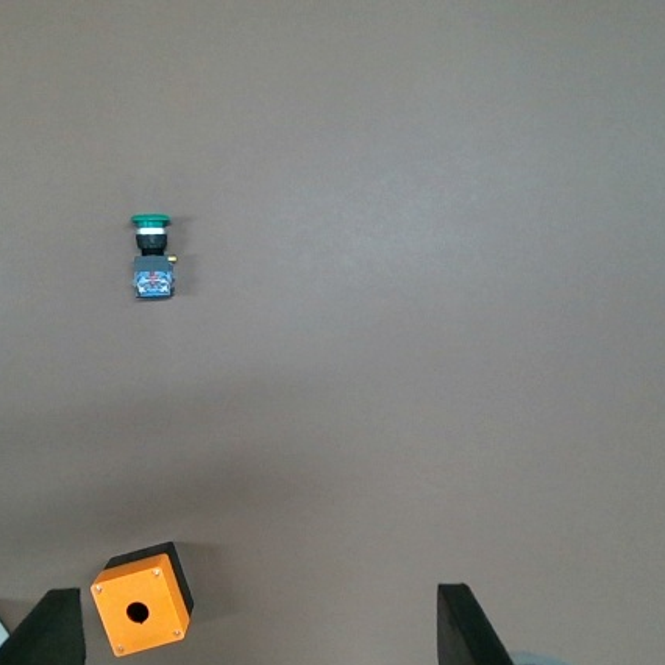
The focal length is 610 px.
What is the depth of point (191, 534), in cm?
63.9
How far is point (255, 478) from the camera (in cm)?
63.2
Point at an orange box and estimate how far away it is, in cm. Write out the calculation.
Pixel: (142, 597)
Endpoints: (128, 554), (158, 645)
Size in pixels = √((158 - 128)² + (645 - 554)²) = 96 px
Actual size ≈ 9.5 cm
Depth = focal length × actual size / size in pixels = 610 × 9.5 / 96 = 60.4 cm
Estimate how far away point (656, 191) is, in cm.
59.6
